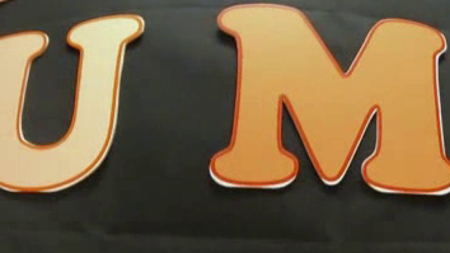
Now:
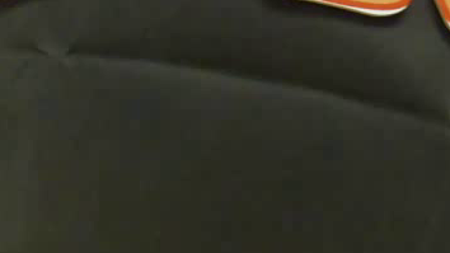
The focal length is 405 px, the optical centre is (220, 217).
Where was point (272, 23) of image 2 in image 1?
[219, 204]
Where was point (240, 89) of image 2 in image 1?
[209, 245]
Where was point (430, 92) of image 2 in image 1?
[318, 225]
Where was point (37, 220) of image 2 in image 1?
out of view
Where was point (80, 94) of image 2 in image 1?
out of view
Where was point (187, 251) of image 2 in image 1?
out of view
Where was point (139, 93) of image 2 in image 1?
out of view
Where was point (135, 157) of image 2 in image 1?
out of view
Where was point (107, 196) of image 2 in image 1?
out of view
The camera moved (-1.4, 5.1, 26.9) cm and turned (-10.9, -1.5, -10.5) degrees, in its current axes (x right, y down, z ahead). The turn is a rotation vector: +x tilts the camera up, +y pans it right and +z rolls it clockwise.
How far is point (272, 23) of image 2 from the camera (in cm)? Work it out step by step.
Match in image 1: (219, 204)
Lens distortion: too large to triangulate
Depth: about 29.4 cm
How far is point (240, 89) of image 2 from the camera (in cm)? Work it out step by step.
Match in image 1: (209, 245)
Lens distortion: too large to triangulate
Depth: about 31.3 cm
